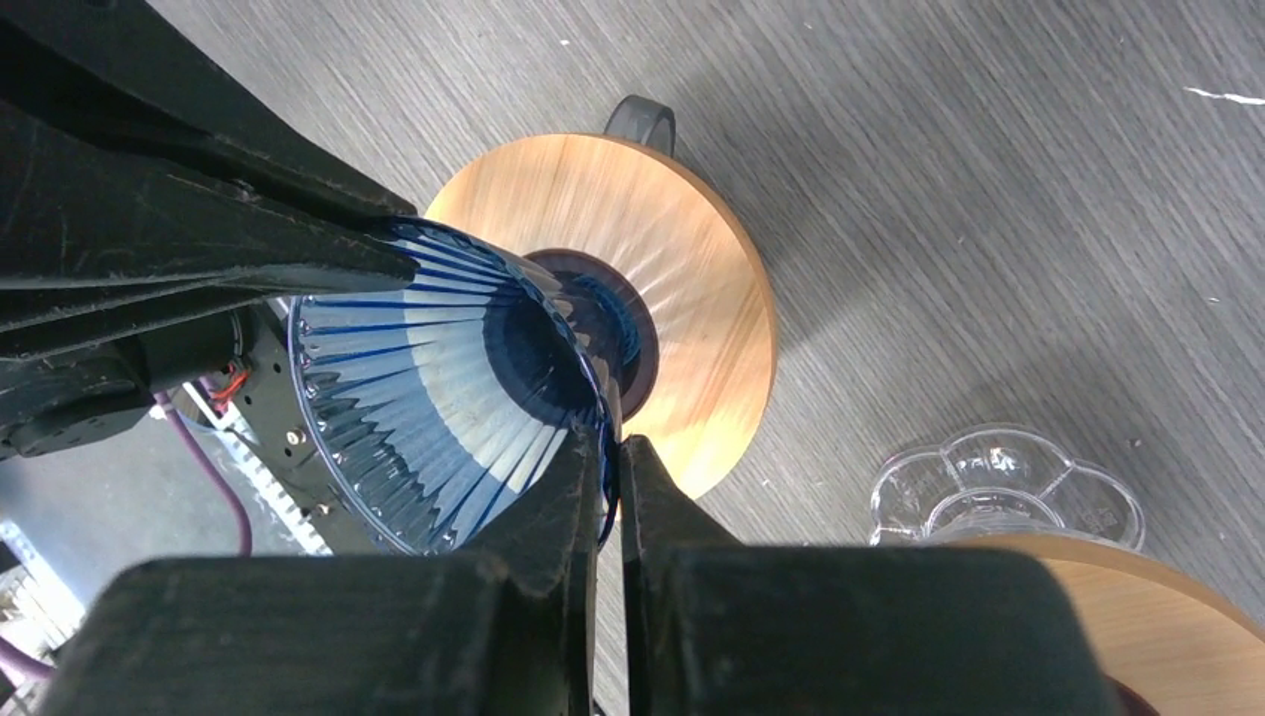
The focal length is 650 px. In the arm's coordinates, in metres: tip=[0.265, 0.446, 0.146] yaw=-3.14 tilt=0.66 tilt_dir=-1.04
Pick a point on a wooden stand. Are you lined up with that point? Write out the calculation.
Wooden stand: at (582, 193)
Spot straight below the gripper: (664, 388)
Gap right in the image ≈ -0.024 m
Gap up in the image ≈ 0.053 m
Image right, in the arm's axes = (cos(yaw), sin(yaw)) = (cos(-3.14), sin(-3.14)) = (-1.000, -0.002)
Image up, in the arm's axes = (-sin(yaw), cos(yaw)) = (0.002, -1.000)
Move = gap right × image right + gap up × image up = -0.024 × (-1.000, -0.002) + 0.053 × (0.002, -1.000) = (0.024, -0.053) m
New position = tip + move = (0.265, 0.446) + (0.024, -0.053) = (0.289, 0.393) m
Length of the move = √(0.024² + (-0.053)²) = 0.058 m
Lined up (within 0.02 m)? 0.058 ≥ 0.02, so no
